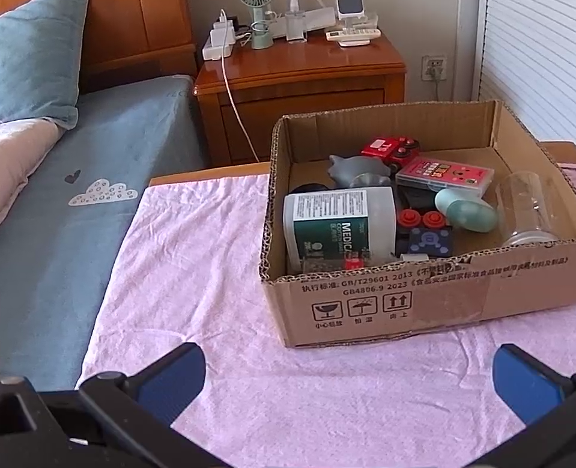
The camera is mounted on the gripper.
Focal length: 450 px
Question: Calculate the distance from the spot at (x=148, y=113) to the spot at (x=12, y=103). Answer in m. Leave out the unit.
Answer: 0.334

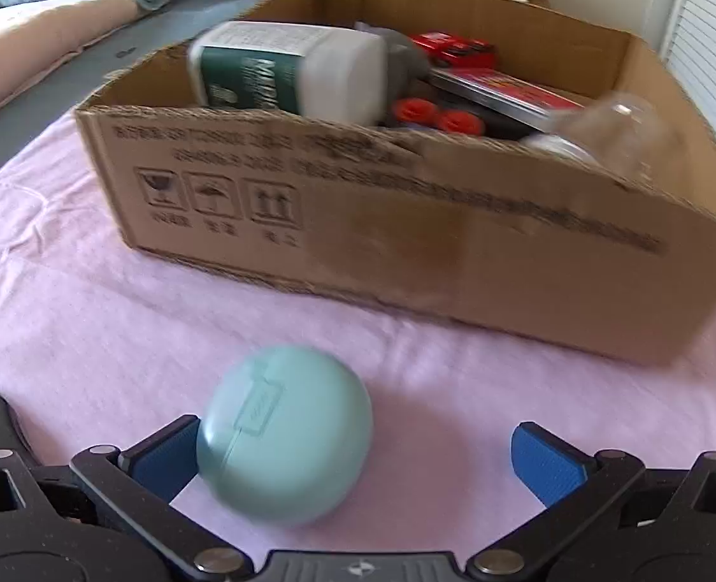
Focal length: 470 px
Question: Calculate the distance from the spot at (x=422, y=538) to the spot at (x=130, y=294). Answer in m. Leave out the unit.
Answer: 0.154

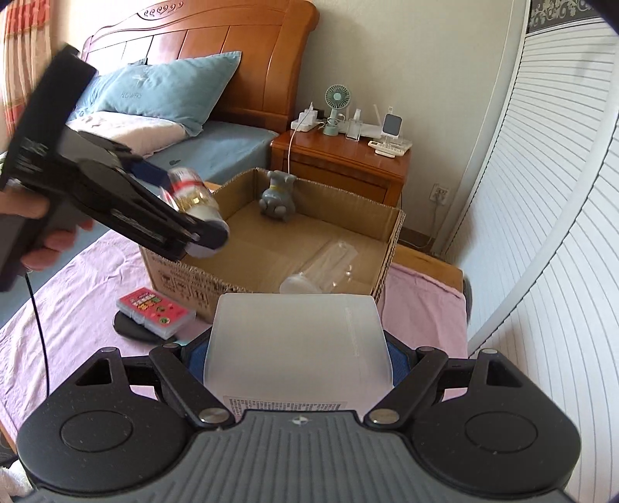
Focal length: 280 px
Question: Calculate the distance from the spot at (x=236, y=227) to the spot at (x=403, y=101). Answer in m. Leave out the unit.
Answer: 1.019

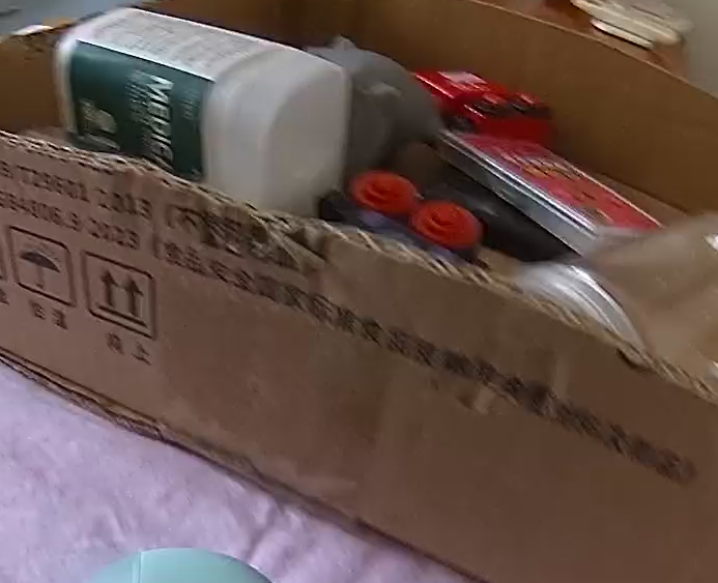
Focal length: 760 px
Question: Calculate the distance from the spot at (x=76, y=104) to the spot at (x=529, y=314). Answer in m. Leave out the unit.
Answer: 0.163

